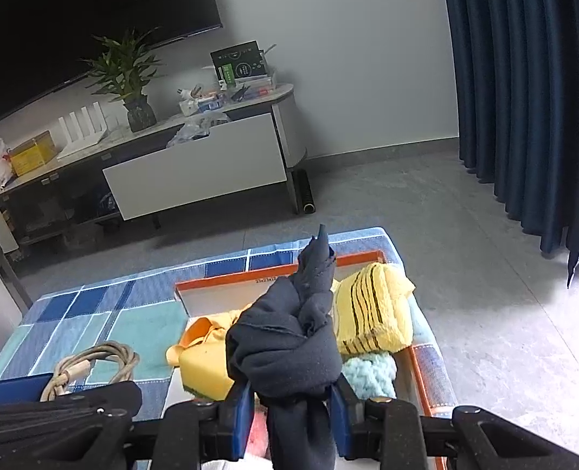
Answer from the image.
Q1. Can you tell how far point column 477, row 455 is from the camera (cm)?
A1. 6.2 cm

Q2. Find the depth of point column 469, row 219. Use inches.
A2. 49.4 in

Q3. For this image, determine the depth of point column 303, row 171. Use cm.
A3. 177.7 cm

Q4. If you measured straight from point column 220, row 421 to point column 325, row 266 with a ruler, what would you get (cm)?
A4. 8.5 cm

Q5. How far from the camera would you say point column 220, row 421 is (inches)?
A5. 3.6 in

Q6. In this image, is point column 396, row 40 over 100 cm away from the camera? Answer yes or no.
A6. yes

